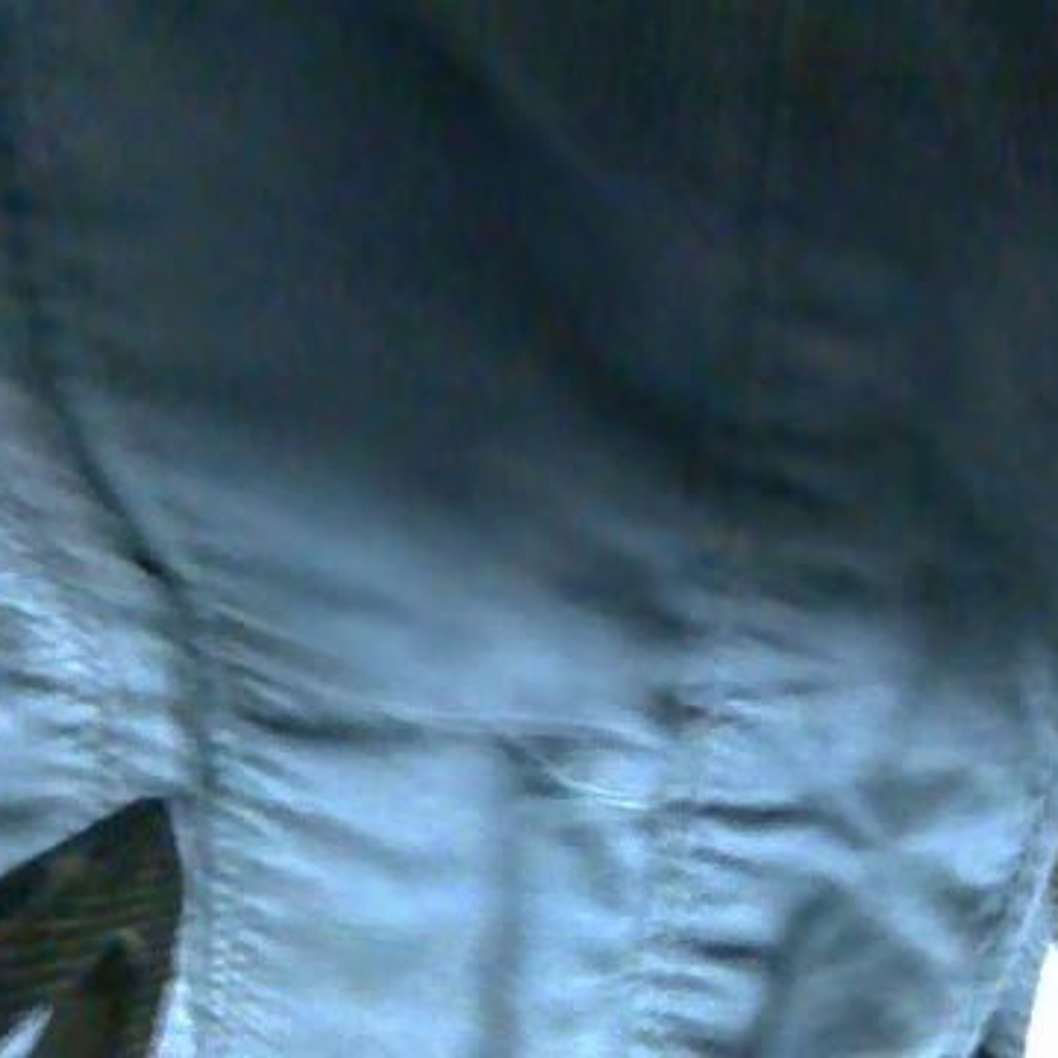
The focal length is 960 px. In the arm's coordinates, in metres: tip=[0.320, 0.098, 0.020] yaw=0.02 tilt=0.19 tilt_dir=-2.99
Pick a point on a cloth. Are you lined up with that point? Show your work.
Cloth: at (486, 439)
Going straight down, the gripper lands at: (644, 740)
Gap right in the picture ≈ -0.018 m
Gap up in the picture ≈ 0.036 m
Picture right, in the arm's axes = (cos(yaw), sin(yaw)) = (cos(0.02), sin(0.02)) = (1.000, 0.020)
Picture up, in the arm's axes = (-sin(yaw), cos(yaw)) = (-0.020, 1.000)
Move = gap right × picture right + gap up × picture up = -0.018 × (1.000, 0.020) + 0.036 × (-0.020, 1.000) = (-0.019, 0.036) m
New position = tip + move = (0.320, 0.098) + (-0.019, 0.036) = (0.301, 0.134) m
Distance to move = √((-0.019)² + 0.036²) = 0.041 m
Lined up (within 0.02 m)? 0.041 ≥ 0.02, so no
